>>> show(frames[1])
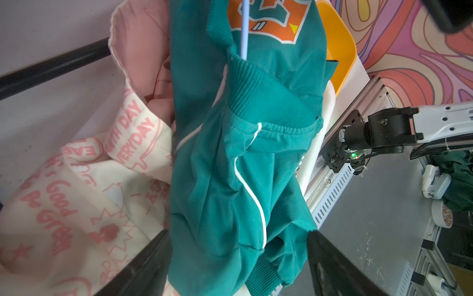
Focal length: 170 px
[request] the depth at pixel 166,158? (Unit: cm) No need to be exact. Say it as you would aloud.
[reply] Fourteen centimetres
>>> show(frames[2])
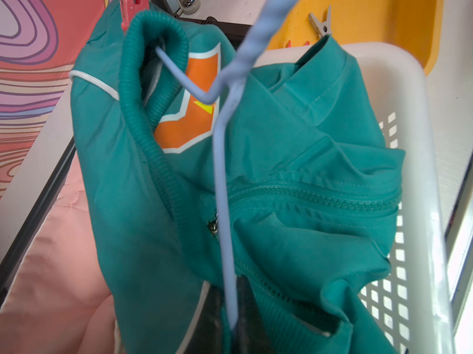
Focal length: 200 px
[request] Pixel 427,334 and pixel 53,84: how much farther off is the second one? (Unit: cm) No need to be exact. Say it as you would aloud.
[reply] Thirty-three centimetres
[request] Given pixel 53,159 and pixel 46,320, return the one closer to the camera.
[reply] Pixel 46,320
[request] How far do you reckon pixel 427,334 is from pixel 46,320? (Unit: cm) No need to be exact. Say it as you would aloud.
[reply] Twenty-five centimetres
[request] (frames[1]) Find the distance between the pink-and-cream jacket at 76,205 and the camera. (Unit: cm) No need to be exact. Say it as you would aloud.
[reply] Eleven centimetres
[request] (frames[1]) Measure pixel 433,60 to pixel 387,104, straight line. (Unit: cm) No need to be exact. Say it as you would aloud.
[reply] Fifteen centimetres
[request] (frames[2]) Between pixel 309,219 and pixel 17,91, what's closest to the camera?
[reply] Pixel 309,219
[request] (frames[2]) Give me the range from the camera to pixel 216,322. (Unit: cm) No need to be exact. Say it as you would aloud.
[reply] Six centimetres
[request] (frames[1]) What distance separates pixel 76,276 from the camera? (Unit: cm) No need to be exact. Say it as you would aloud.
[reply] Eleven centimetres
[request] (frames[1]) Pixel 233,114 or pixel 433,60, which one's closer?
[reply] Pixel 233,114
